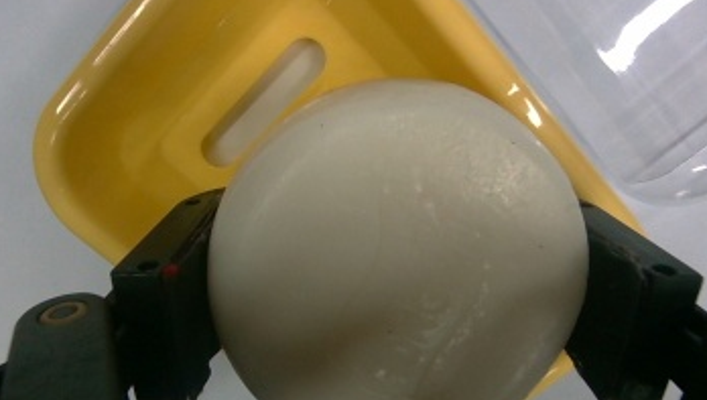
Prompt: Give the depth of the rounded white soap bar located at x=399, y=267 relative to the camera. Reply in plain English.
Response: Estimated at 7.2 cm.

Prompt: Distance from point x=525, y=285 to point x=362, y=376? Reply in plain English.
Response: 3.2 cm or so.

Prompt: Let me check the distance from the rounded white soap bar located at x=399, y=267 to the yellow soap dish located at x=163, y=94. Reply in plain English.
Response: Looks like 7.7 cm.

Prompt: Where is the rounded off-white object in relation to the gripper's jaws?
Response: The rounded off-white object is between the two black jaws of the gripper.

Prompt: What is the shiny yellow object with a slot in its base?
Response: A yellow dish or tray

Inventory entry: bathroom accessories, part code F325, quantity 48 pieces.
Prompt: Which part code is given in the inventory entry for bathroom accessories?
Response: The part code given is F325.

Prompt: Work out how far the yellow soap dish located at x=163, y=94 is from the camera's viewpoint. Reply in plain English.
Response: It's 11.0 cm away.

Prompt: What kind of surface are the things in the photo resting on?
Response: A plain, pale surface

